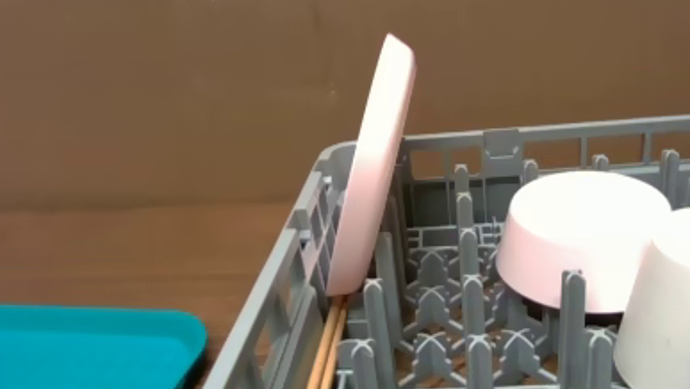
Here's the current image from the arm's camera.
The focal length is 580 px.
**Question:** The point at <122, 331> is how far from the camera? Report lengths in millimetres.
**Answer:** 462 millimetres

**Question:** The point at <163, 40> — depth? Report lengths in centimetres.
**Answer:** 62.7 centimetres

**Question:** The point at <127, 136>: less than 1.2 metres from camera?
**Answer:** yes

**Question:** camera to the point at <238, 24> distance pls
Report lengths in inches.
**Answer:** 23.7 inches

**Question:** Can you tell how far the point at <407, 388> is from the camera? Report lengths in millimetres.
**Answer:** 338 millimetres

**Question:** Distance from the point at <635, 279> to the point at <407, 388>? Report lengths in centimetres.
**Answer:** 14.4 centimetres

